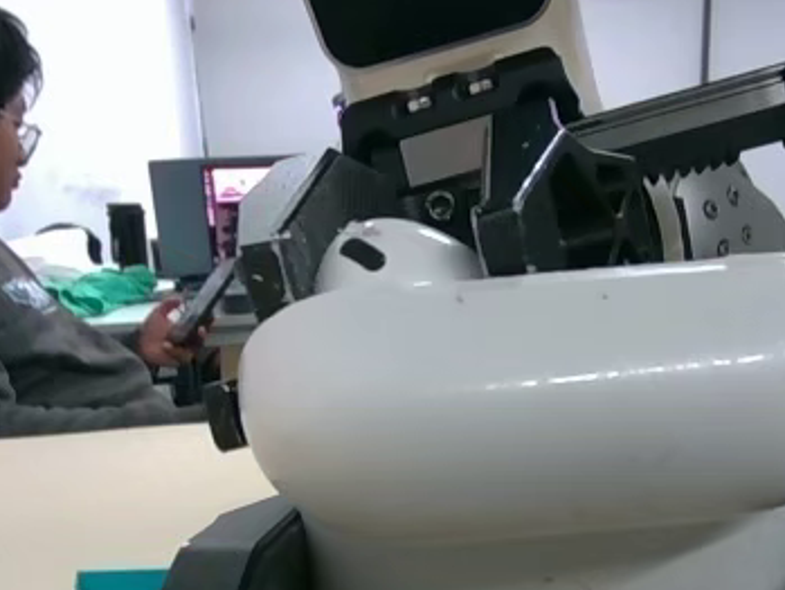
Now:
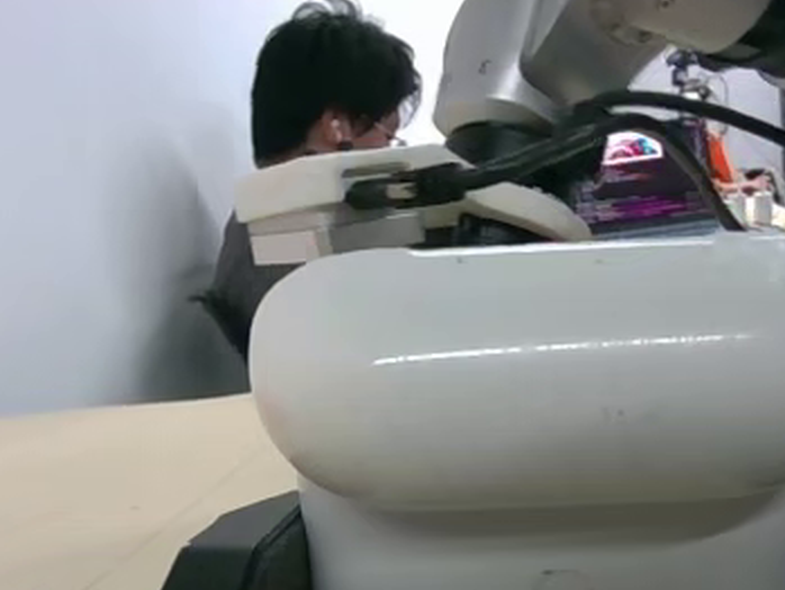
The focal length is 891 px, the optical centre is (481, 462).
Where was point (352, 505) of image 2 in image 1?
moved
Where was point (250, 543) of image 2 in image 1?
on the gripper
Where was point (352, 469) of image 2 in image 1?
moved
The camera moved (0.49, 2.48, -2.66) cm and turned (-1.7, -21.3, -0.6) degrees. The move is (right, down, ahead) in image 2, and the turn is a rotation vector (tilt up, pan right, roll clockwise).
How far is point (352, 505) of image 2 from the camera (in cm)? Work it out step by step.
Same point in image 1: it moved, so can't triangulate
Estimated depth ≈ 8.1 cm
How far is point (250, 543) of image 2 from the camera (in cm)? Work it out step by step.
Same point in image 1: it moves with the camera, so can't triangulate
Estimated depth ≈ 7.9 cm
